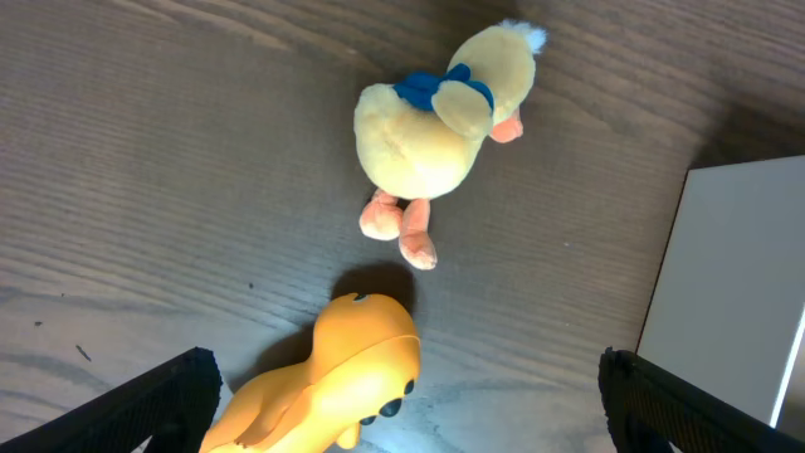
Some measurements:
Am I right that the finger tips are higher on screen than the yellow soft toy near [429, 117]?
no
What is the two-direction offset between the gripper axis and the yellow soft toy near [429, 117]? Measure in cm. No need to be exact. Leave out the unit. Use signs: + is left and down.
-1, -3
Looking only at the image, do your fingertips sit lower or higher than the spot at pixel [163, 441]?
higher
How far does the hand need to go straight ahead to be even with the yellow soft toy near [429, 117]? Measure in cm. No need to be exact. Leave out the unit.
14
